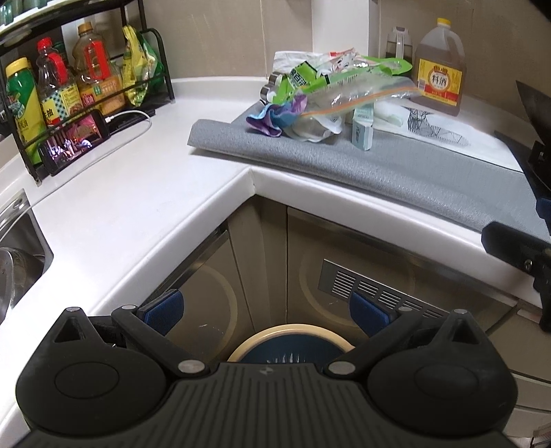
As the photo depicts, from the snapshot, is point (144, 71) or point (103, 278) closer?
point (103, 278)

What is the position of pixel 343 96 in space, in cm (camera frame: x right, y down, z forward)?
(9.8, -17.6, 29.6)

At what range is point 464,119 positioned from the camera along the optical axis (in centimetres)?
47.0

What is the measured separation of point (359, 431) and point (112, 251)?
0.839 ft

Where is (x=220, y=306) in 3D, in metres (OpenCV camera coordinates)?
(-0.074, 0.117, 0.375)

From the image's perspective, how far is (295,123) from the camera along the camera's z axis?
1.048 feet

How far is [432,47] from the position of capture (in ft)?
1.326

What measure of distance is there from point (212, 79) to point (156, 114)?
6.33 inches

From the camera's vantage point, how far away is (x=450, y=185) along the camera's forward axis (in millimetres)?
252

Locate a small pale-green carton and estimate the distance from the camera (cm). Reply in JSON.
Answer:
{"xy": [362, 129], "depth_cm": 30.5}

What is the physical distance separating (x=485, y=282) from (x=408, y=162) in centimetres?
18.2

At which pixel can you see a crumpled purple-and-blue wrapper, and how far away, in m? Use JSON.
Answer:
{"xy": [272, 119], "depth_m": 0.284}

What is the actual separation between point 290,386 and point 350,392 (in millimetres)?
14

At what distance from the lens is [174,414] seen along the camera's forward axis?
4.1 cm

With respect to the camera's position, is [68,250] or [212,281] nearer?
[68,250]

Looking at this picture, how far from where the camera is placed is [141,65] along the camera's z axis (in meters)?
0.459

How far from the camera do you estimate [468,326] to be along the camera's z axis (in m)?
0.071

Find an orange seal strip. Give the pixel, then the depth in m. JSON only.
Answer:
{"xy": [345, 107], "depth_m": 0.299}

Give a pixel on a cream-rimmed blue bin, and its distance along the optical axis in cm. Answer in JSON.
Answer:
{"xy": [289, 339], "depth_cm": 49.5}

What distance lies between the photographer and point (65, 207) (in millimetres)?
291

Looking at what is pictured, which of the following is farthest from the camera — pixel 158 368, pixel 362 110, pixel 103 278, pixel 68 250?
pixel 362 110
